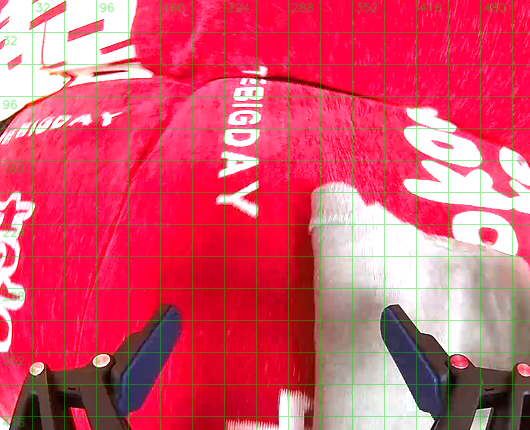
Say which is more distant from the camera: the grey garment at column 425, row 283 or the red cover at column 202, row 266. the red cover
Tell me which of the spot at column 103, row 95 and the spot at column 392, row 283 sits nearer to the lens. the spot at column 392, row 283
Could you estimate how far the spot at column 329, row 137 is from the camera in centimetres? around 24.8 cm
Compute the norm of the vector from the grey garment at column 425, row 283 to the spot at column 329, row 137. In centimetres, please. around 16.9 cm
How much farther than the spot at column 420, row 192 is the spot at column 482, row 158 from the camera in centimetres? around 4.1 cm
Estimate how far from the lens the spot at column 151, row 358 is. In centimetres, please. around 8.0 cm
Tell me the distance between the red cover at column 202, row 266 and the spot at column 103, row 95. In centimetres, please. around 30.2 cm
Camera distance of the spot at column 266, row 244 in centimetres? around 18.4 cm
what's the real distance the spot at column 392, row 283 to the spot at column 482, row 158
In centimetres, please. around 29.1 cm
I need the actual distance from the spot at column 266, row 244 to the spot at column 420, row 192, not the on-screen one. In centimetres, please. around 16.1 cm
